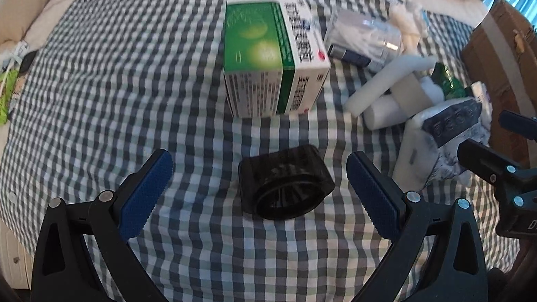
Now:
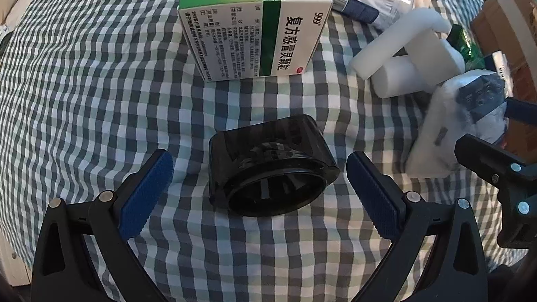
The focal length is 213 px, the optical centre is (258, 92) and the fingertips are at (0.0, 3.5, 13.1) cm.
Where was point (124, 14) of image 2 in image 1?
[156, 54]
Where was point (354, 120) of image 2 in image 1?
[348, 148]
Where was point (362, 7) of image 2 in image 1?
[357, 56]
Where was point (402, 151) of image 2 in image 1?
[388, 170]
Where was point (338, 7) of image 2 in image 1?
[338, 55]
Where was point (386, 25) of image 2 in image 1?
[378, 68]
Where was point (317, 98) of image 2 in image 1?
[320, 131]
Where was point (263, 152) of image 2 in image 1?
[279, 171]
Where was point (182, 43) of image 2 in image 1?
[213, 86]
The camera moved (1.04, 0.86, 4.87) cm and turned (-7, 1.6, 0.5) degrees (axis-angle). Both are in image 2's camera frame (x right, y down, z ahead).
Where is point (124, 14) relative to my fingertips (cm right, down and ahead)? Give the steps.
Same point in image 1: (156, 54)
Lens distortion: too large to triangulate
Depth ≈ 18.8 cm
Right of the camera ≈ -14.8 cm
Down from the camera ≈ -8.5 cm
Offset = (right, down, depth) − fingertips = (-14.8, -8.5, 18.8) − (0.0, 3.5, 13.1) = (-14.8, -12.0, 5.7) cm
If I closed now, would that point be between the fingertips? no
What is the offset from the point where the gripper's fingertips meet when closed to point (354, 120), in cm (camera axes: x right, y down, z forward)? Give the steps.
Same point in image 1: (348, 148)
Lens distortion: too large to triangulate
Depth ≈ 14.7 cm
Right of the camera ≈ 7.1 cm
Down from the camera ≈ 2.2 cm
Offset = (right, down, depth) − fingertips = (7.1, 2.2, 14.7) − (0.0, 3.5, 13.1) = (7.1, -1.3, 1.6) cm
If I closed now, would that point be between the fingertips? no
